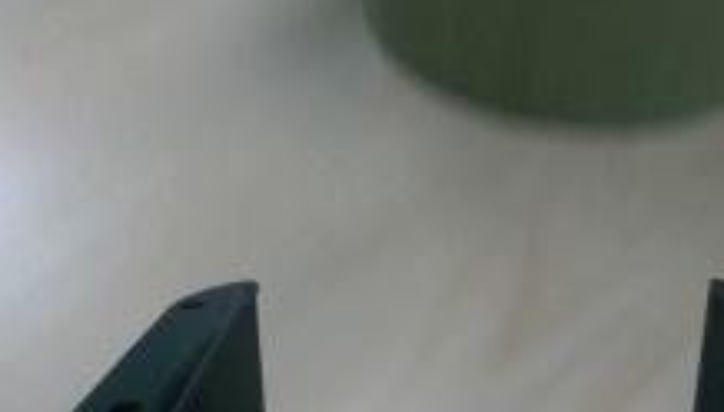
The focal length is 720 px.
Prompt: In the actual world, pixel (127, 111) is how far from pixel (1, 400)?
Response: 111 mm.

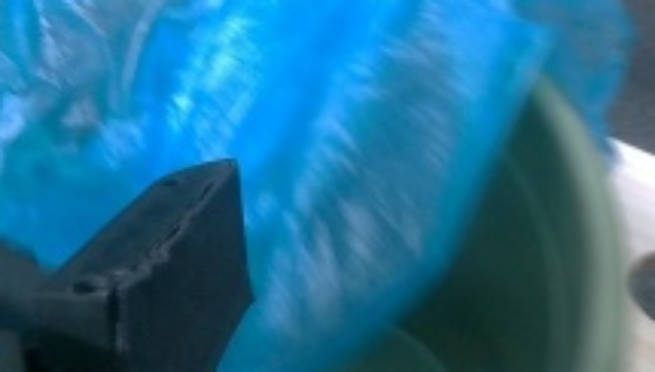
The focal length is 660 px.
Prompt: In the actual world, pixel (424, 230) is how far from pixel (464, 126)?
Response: 28 mm.

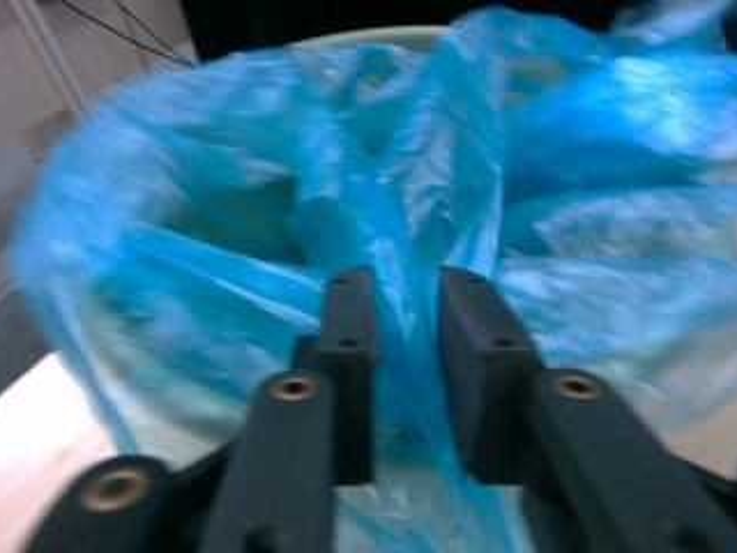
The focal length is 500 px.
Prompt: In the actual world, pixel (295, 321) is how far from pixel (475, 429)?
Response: 64 mm.

